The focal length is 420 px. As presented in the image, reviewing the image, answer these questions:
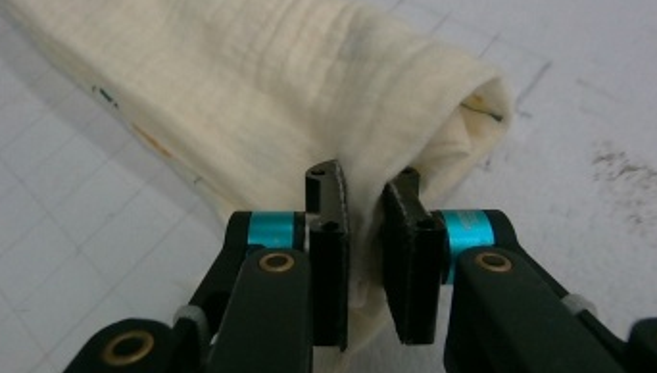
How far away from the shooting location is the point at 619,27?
143mm

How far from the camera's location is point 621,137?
124mm

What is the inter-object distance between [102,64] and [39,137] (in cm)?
3.9

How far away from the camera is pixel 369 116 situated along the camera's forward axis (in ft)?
0.305

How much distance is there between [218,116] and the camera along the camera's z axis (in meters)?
0.115

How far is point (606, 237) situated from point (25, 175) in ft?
0.599

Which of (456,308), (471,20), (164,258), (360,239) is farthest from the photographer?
(471,20)

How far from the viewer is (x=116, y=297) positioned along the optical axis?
0.118 meters

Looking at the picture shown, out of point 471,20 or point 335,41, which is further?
point 471,20

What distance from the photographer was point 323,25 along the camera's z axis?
0.112 metres

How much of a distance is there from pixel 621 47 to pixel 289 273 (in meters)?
0.140

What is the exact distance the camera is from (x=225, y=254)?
7.9 cm

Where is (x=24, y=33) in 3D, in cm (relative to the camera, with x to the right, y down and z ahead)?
(-13.5, -6.8, 17.9)

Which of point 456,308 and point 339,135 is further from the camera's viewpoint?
point 339,135

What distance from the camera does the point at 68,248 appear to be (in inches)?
5.00

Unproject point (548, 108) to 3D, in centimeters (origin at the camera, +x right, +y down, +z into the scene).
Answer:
(6.9, -2.4, 13.2)

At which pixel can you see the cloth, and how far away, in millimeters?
[225,66], 124 millimeters
